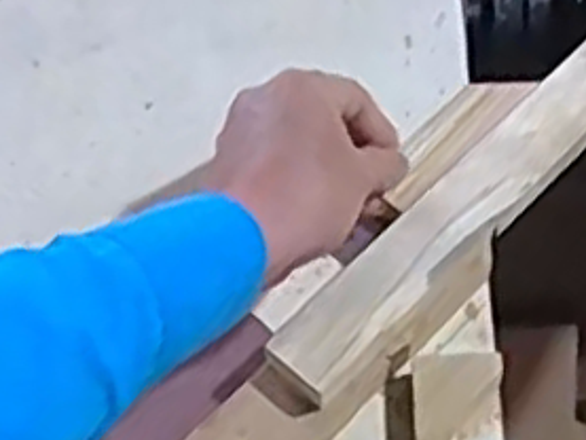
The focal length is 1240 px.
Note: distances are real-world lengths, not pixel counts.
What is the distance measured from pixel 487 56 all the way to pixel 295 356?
341mm

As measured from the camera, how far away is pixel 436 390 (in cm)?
61.2

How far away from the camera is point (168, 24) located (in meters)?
0.756

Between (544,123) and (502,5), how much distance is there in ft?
0.738

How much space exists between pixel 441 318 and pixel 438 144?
0.324 feet

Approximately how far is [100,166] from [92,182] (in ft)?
0.037

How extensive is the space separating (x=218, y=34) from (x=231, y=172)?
0.197 metres

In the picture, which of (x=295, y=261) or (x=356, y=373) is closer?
(x=295, y=261)

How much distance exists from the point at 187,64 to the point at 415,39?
0.136 meters

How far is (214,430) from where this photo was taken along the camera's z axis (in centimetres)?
60.9

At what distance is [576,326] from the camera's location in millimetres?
1294

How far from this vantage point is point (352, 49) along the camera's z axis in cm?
75.0

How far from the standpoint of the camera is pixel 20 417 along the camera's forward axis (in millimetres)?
437

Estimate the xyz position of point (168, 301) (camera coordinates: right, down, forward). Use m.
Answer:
(-0.049, 0.032, 0.493)

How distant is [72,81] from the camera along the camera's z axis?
73.9cm

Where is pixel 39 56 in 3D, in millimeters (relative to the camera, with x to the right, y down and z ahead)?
(-146, -95, 747)

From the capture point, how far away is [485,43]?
33.92 inches

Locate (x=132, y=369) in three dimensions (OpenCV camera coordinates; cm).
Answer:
(-6.2, 5.8, 48.3)

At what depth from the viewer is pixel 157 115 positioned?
0.727 metres
